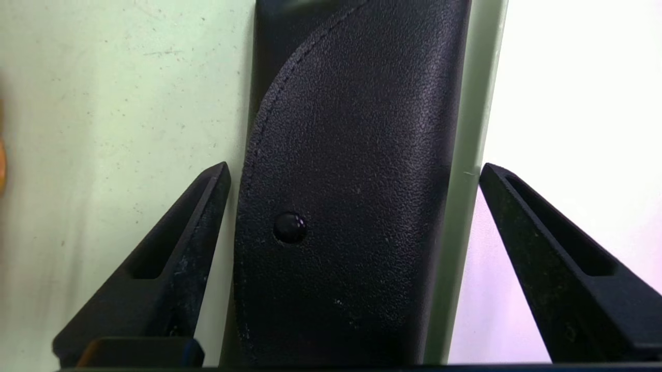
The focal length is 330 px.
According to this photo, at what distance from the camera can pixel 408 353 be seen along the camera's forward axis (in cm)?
10.1

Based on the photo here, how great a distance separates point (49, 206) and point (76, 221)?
0.035 ft

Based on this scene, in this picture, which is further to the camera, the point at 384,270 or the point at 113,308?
the point at 384,270

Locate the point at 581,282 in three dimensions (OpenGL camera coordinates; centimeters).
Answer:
(5.5, -2.1, -7.1)

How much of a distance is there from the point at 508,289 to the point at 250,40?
5.84 inches

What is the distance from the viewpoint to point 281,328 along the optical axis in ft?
0.329

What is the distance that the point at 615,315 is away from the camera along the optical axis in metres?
0.064

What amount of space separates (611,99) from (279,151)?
147 mm

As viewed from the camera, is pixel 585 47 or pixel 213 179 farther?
pixel 585 47

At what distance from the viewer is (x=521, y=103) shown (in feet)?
0.457

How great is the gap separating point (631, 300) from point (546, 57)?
0.110 meters

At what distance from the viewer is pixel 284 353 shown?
101 millimetres

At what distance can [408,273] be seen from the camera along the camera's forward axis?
97 mm

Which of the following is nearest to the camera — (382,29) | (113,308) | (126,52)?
(113,308)

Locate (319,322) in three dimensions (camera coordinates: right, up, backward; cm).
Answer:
(-0.2, -4.1, -9.9)

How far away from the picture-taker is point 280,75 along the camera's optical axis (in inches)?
3.86

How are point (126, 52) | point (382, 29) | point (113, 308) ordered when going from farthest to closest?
point (126, 52)
point (382, 29)
point (113, 308)

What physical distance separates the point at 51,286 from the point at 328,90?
0.127 metres

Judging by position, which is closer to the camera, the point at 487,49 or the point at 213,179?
the point at 213,179

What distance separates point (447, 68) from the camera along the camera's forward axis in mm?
97

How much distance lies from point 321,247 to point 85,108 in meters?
0.102

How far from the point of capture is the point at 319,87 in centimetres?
9.7

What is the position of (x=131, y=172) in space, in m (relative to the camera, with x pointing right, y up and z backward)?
(-0.074, 0.004, -0.125)
